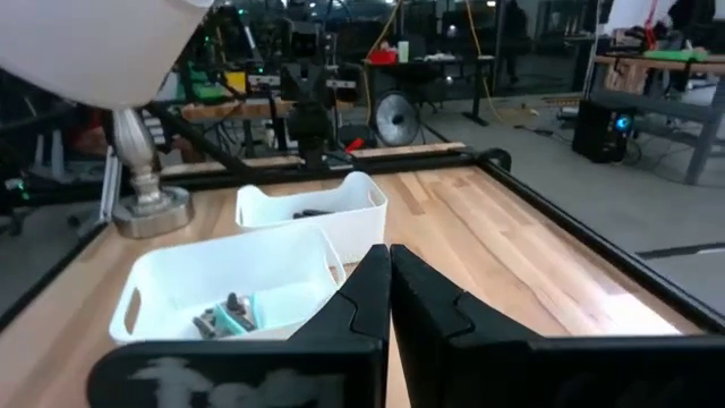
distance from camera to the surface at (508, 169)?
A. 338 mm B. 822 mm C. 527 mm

B.

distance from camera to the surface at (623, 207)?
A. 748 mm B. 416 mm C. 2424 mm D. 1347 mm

C.

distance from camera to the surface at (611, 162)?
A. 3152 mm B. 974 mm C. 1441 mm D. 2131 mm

A.

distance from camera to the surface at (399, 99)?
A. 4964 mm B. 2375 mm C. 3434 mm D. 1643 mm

C.

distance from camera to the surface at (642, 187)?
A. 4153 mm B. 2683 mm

B.

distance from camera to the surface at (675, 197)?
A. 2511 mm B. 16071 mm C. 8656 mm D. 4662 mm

A.

